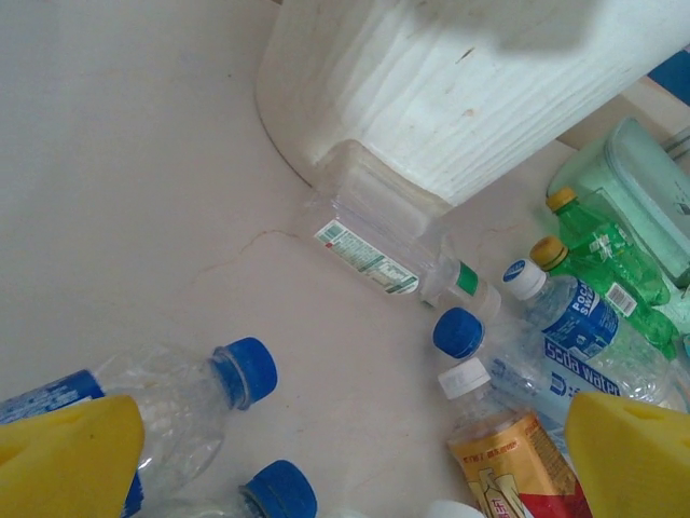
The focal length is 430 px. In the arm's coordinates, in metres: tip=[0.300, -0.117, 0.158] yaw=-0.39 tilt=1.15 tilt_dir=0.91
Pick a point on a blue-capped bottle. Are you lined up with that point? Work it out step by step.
Blue-capped bottle: pixel (185, 394)
Going straight down, the gripper lands at: (191, 491)
Error right in the picture: about -0.021 m
Error up in the picture: about 0.026 m
Picture right, in the arm's axes = (cos(yaw), sin(yaw)) = (cos(-0.39), sin(-0.39)) = (0.925, -0.380)
Picture up, in the arm's axes = (-sin(yaw), cos(yaw)) = (0.380, 0.925)
Move = error right * picture right + error up * picture up = -0.021 * (0.925, -0.380) + 0.026 * (0.380, 0.925) = (-0.010, 0.032) m
New position = tip + move = (0.300, -0.117) + (-0.010, 0.032) = (0.290, -0.085) m
Distance to move = sqrt((-0.010)^2 + 0.032^2) = 0.034 m
Lined up (within 0.02 m)? 0.034 >= 0.02, so no
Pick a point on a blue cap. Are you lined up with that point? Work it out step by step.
Blue cap: pixel (458, 331)
Going straight down, the gripper lands at: (191, 491)
Error right in the picture: about 0.145 m
Error up in the picture: about 0.099 m
Picture right, in the arm's axes = (cos(yaw), sin(yaw)) = (cos(-0.39), sin(-0.39)) = (0.925, -0.380)
Picture up, in the arm's axes = (-sin(yaw), cos(yaw)) = (0.380, 0.925)
Move = error right * picture right + error up * picture up = 0.145 * (0.925, -0.380) + 0.099 * (0.380, 0.925) = (0.172, 0.036) m
New position = tip + move = (0.300, -0.117) + (0.172, 0.036) = (0.472, -0.081) m
Distance to move = sqrt(0.172^2 + 0.036^2) = 0.176 m
Lined up (within 0.02 m)? 0.176 >= 0.02, so no
